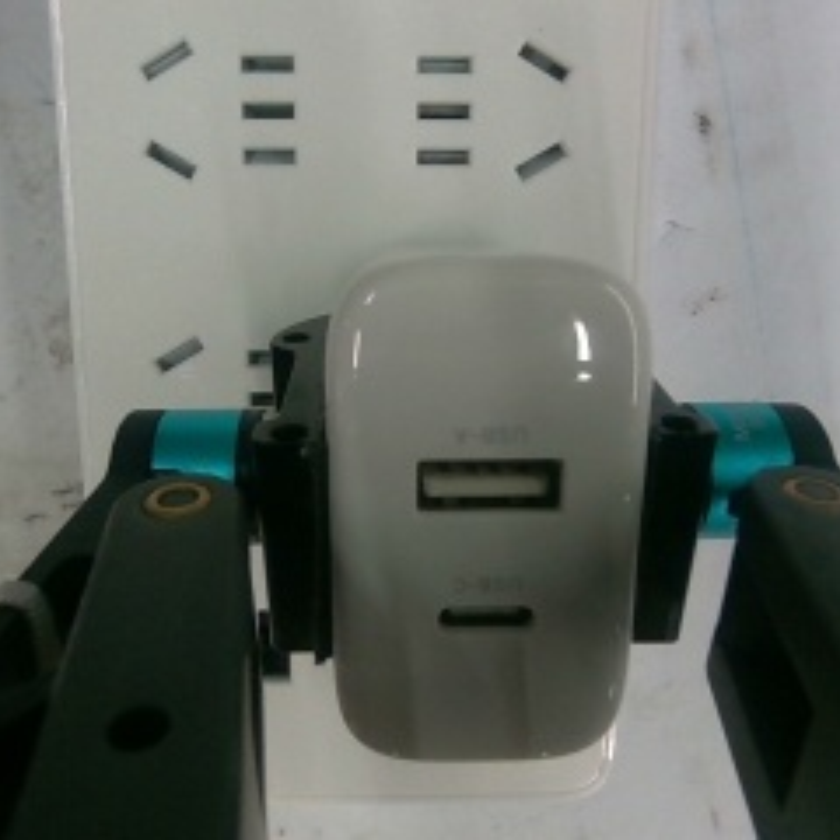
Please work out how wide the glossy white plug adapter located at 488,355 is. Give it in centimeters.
3.4 centimeters.
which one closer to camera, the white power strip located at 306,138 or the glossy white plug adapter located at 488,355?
The glossy white plug adapter.
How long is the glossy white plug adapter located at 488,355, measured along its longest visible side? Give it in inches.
2.3 inches.
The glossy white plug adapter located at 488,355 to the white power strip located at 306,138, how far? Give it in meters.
0.048 meters.
